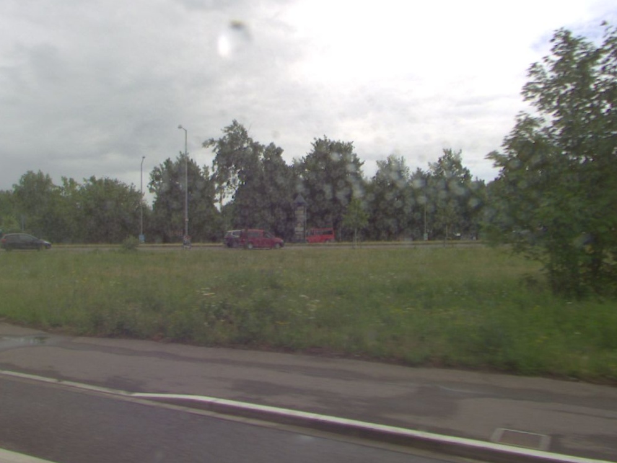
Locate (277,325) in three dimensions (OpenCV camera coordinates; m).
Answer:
(-0.46, 1.27, 8.52)

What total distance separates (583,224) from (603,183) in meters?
1.21

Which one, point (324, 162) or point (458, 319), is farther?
point (324, 162)

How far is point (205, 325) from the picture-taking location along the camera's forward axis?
8328 millimetres

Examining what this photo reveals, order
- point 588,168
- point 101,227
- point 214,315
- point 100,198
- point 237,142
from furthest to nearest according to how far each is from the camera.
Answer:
point 101,227, point 100,198, point 237,142, point 588,168, point 214,315

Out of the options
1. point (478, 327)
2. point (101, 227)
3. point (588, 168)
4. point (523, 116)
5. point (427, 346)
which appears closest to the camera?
point (427, 346)

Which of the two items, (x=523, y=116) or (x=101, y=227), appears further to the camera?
(x=101, y=227)

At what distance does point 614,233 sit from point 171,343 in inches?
392

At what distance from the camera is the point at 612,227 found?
1228cm

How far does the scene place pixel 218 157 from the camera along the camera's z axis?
166 ft

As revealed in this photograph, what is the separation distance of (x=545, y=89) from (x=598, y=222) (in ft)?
9.51

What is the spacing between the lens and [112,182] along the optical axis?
2993 inches

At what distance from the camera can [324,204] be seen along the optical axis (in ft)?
255

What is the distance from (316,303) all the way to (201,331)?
89.1 inches

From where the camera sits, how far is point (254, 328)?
796 centimetres

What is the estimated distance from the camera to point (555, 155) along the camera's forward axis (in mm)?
14183

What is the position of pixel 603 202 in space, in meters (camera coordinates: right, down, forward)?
(5.46, -0.52, 12.01)

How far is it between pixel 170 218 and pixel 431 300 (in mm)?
66368

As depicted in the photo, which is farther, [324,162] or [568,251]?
[324,162]

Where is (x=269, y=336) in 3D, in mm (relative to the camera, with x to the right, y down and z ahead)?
(-532, 1310, 7900)

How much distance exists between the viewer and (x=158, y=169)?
244ft

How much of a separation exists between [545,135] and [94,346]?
404 inches

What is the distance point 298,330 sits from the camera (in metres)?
8.03
